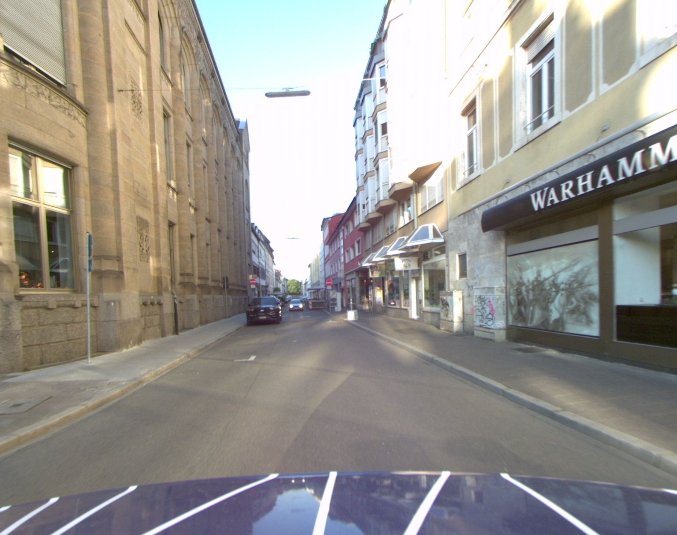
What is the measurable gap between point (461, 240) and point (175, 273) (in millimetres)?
13707

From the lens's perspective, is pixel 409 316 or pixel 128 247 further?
pixel 409 316

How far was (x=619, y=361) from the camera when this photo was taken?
5.96m

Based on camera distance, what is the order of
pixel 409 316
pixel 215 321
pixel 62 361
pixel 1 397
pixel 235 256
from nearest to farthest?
pixel 1 397 < pixel 62 361 < pixel 409 316 < pixel 215 321 < pixel 235 256

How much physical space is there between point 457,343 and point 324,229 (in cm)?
5384

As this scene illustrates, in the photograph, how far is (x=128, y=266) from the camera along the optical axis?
10.7m

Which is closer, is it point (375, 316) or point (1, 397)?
point (1, 397)

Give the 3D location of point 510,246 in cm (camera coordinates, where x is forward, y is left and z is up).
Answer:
(930, -469, 52)

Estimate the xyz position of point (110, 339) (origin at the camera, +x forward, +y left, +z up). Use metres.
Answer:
(9.47, 6.66, -2.13)

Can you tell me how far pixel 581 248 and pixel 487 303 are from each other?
3112 mm

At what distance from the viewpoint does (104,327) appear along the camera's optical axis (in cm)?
947

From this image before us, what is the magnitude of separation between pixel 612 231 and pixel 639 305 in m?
1.46

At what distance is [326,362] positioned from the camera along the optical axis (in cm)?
822

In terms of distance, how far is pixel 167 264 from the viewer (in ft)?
45.8

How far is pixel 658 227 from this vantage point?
5.48 metres

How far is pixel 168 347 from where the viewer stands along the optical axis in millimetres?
11307

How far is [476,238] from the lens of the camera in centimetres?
1092

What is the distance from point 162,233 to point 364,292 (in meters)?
21.6

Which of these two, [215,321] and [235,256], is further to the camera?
[235,256]

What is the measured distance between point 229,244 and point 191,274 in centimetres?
1369

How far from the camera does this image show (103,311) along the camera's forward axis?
9.52 meters

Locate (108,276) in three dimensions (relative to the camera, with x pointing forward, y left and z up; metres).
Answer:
(9.84, 6.81, -0.29)

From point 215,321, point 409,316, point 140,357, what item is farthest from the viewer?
point 215,321
